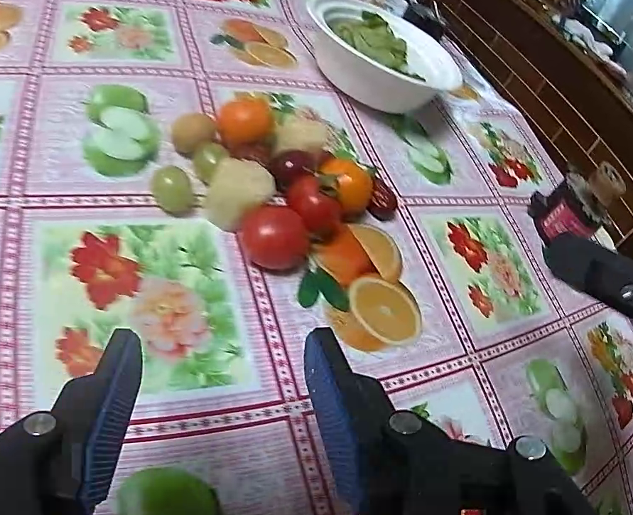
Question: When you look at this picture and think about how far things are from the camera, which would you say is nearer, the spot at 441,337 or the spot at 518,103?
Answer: the spot at 441,337

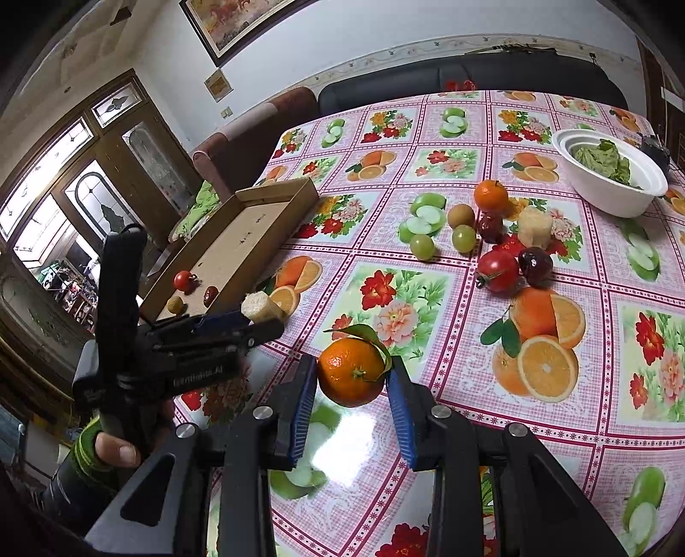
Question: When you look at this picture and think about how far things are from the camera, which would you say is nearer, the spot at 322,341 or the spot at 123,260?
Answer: the spot at 123,260

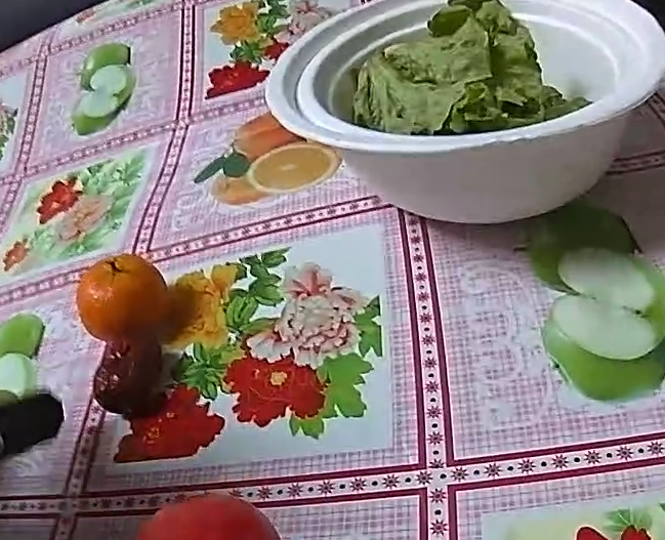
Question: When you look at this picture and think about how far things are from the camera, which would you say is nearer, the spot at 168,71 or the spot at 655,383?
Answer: the spot at 655,383

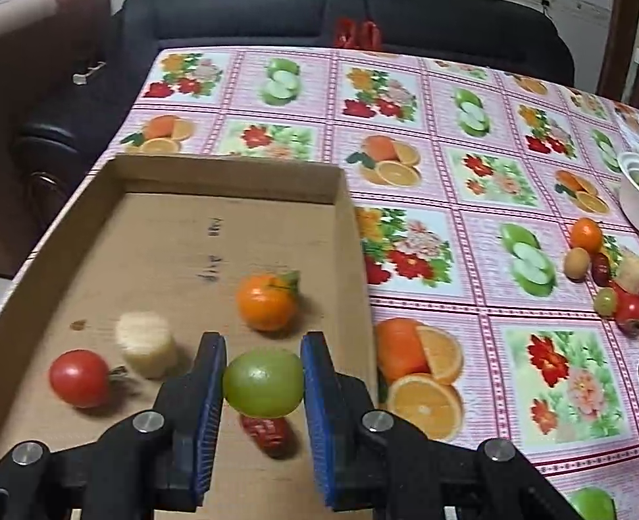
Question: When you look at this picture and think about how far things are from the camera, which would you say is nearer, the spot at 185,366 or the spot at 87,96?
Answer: the spot at 185,366

